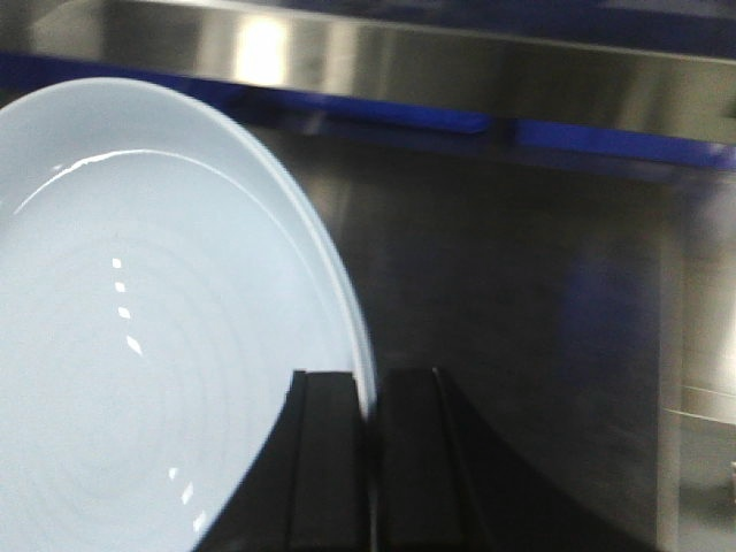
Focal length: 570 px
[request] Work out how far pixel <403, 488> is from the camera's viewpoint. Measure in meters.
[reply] 0.082
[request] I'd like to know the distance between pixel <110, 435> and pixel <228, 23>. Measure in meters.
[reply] 0.296
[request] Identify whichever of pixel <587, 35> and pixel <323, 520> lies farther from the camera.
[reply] pixel <587, 35>
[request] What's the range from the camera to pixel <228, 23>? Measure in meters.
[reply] 0.383
